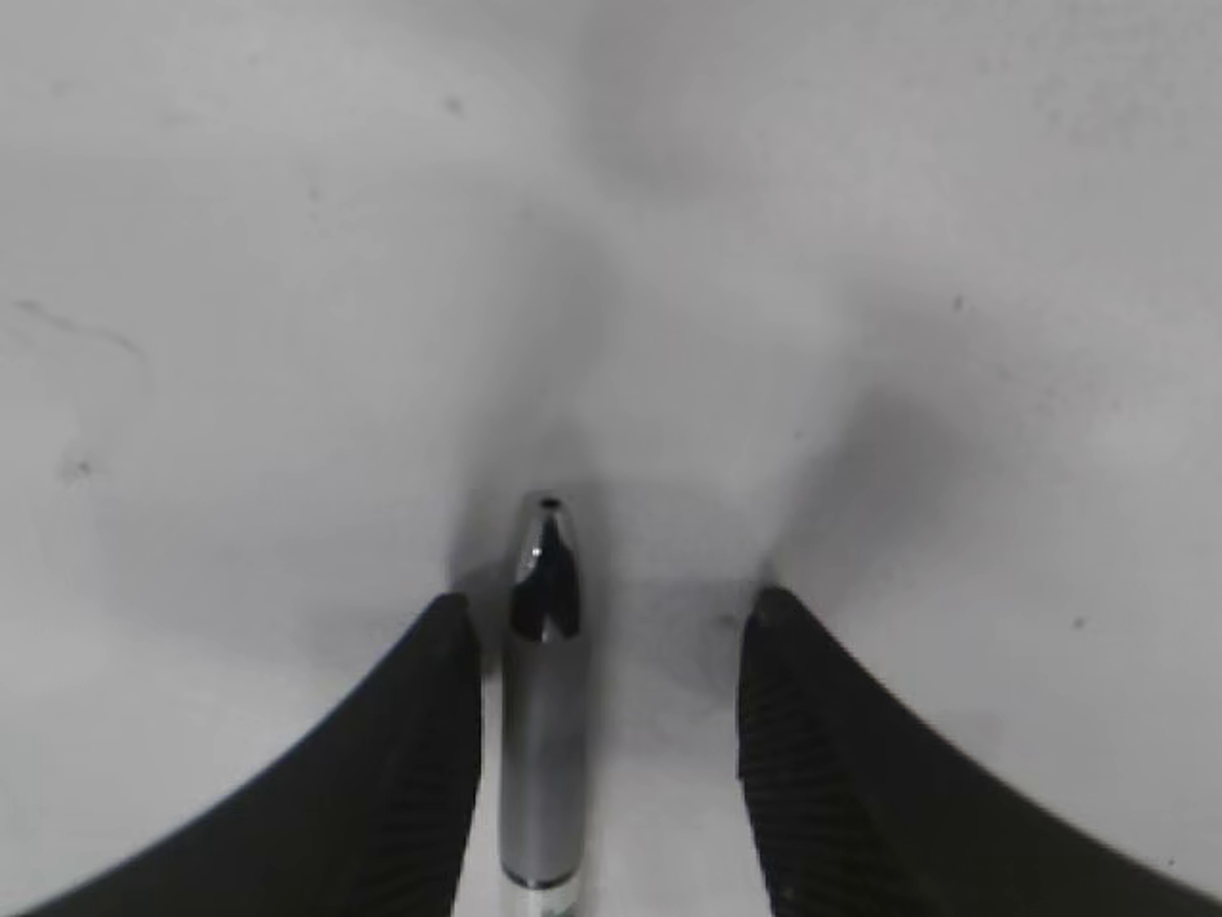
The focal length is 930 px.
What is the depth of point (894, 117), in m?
0.094
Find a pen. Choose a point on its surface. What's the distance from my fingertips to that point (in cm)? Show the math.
Where the fingertips would meet: at (606, 619), depth ≈ 12.1 cm
Pen: at (545, 640), depth ≈ 11.3 cm
Forward = object depth - fingertip depth = 11.3 - 12.1 = -0.8 cm
Right of the fingertips ≈ -0.7 cm
Down from the fingertips ≈ 0.1 cm
Straight-line distance = √(forward² + right² + down²) = √((-0.8)² + (-0.7)² + 0.1²) = 1.1 cm
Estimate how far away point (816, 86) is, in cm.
9.3
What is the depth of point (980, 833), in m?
0.068
